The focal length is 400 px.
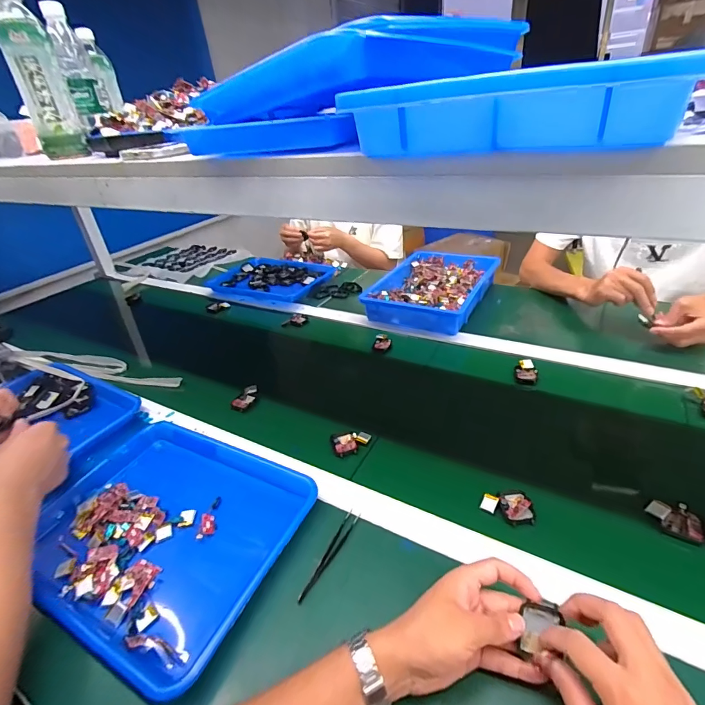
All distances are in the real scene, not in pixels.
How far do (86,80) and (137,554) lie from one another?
2.463 feet

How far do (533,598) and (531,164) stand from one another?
1.174ft

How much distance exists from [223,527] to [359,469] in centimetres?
18.9

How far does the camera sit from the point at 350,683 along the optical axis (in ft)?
1.08

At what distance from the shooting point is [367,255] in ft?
4.09

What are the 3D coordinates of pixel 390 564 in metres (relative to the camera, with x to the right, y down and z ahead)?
(0.046, 0.246, 0.488)

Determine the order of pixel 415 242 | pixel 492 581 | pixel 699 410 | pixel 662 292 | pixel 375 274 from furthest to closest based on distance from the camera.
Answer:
pixel 415 242 → pixel 375 274 → pixel 662 292 → pixel 699 410 → pixel 492 581

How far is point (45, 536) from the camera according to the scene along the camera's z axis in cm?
55.2

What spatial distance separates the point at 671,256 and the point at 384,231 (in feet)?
2.45

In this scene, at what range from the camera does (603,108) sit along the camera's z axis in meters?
0.21

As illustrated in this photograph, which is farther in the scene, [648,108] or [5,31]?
[5,31]

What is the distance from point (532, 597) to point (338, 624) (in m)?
0.21

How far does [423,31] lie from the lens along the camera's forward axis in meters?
0.33

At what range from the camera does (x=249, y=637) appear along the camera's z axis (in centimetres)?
42.2

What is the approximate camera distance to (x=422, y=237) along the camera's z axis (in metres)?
2.63

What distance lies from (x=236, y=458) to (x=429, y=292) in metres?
0.59

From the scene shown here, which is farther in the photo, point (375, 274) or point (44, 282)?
point (44, 282)

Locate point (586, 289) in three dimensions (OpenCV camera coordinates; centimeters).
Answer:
(48.3, -13.5, 79.9)

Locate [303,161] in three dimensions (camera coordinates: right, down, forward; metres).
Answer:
(-0.042, -0.167, 0.335)

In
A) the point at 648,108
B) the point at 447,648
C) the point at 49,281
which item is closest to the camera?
the point at 648,108

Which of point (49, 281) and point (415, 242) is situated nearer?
point (49, 281)

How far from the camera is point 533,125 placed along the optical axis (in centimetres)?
23.2

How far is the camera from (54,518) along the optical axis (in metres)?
0.56
